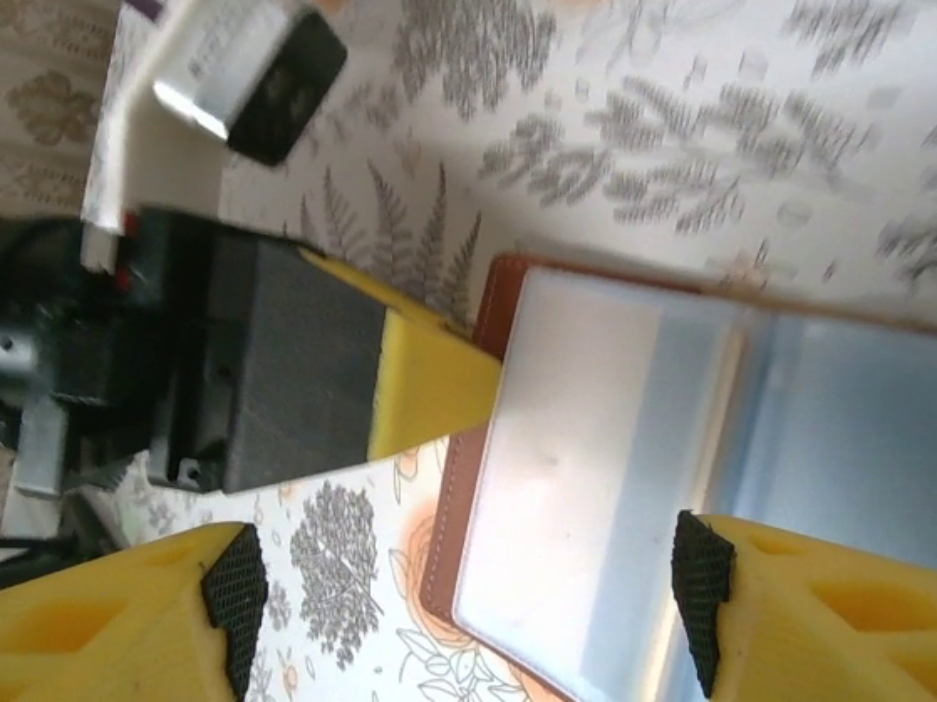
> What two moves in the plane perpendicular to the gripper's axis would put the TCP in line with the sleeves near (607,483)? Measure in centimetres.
The sideways and vertical offset from the gripper's axis to the sleeves near (607,483) is 3.3 cm to the right and 2.9 cm down.
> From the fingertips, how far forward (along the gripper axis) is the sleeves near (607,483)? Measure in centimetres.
About 4.7 cm, forward only.
